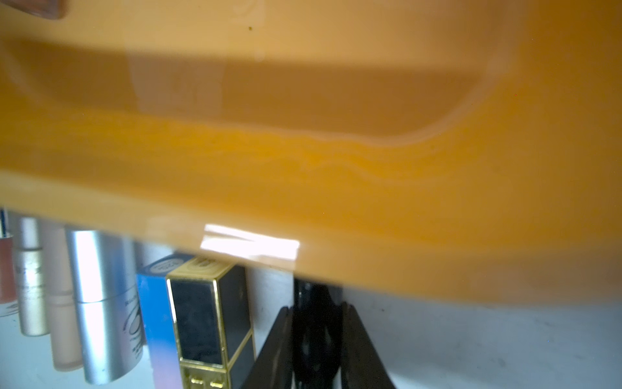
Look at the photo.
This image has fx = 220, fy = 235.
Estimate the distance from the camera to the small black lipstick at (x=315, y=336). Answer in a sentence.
The camera sees the small black lipstick at (x=315, y=336) at a depth of 7.6 cm.
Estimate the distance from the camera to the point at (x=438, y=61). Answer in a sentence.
The camera sees the point at (x=438, y=61) at a depth of 7.3 cm.
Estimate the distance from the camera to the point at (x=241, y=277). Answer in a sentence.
The camera sees the point at (x=241, y=277) at a depth of 9.8 cm.
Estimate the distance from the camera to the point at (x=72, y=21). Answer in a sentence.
The camera sees the point at (x=72, y=21) at a depth of 9.5 cm.
